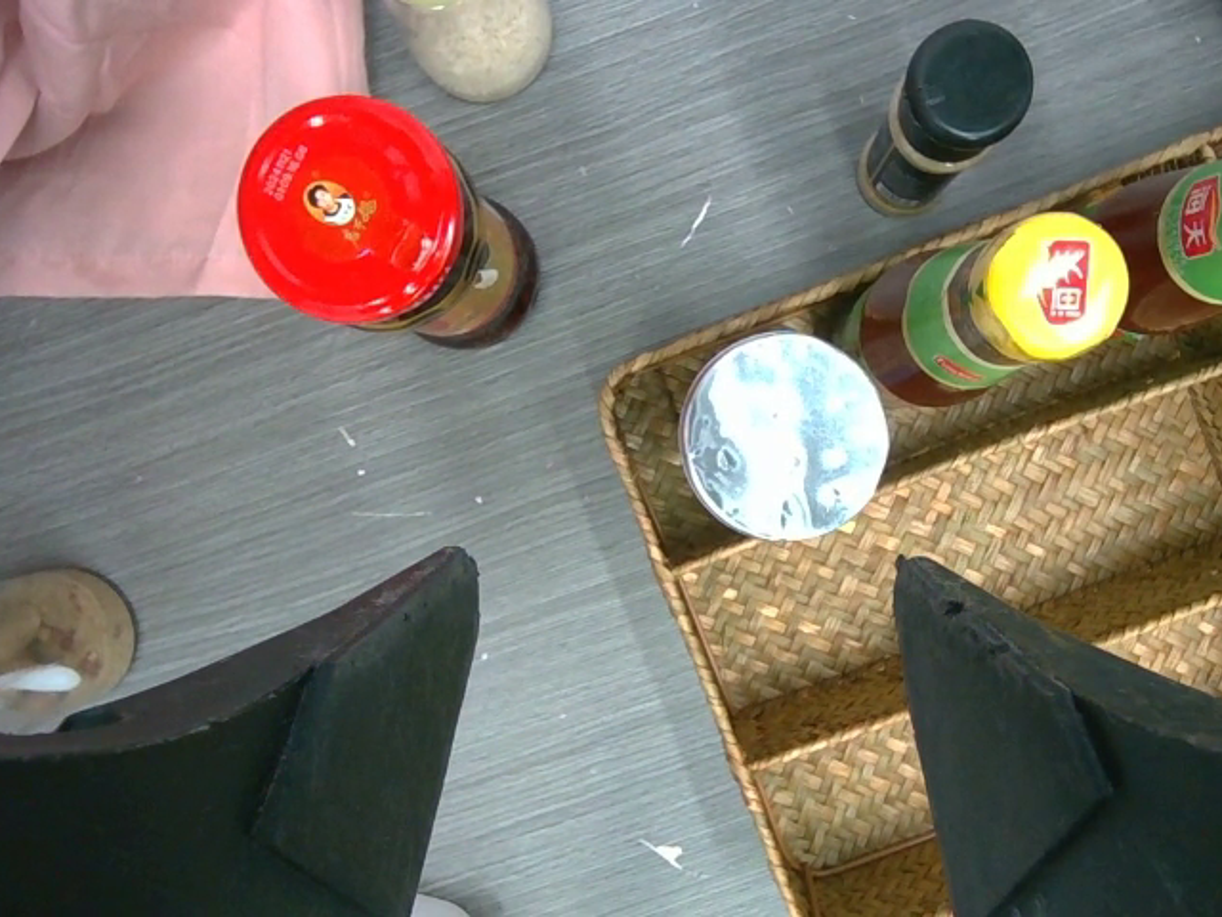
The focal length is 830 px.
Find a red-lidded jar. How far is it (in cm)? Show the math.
Pixel: (390, 253)
Edges: (308, 312), (456, 163)
Size in the image = sqrt((456 - 308)^2 + (312 - 163)^2) = 210 px
True size ≈ 6.1 cm
Depth = focal length * true size / size in the image = 830 * 6.1 / 210 = 24.1 cm
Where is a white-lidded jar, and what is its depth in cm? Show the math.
Pixel: (480, 39)
Edges: (411, 51), (548, 51)
Size in the image = 548 - 411 = 137 px
True size ≈ 5.7 cm
Depth = focal length * true size / size in the image = 830 * 5.7 / 137 = 34.5 cm
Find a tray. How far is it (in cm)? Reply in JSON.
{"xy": [1217, 491], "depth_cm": 37.3}
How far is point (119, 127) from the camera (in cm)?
36.4
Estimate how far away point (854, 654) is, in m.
0.381
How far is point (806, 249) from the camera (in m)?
0.371
